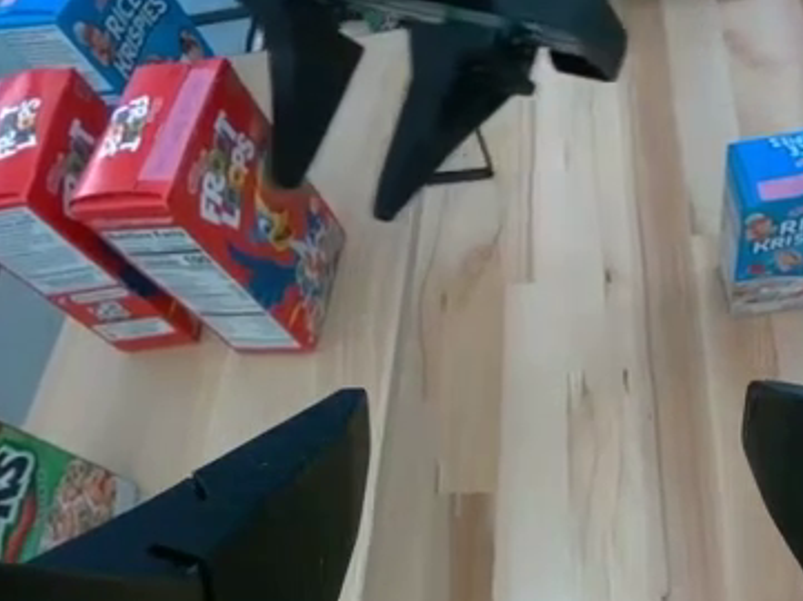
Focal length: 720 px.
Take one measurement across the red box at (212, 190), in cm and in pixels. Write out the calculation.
Physical size ≈ 12.6 cm
Edge pixels: (117, 109), (330, 290)
Apparent size = √((330 − 117)² + (290 − 109)²) = 280 px
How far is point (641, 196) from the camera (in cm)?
53.2
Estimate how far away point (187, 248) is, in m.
0.275
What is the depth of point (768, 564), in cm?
38.8
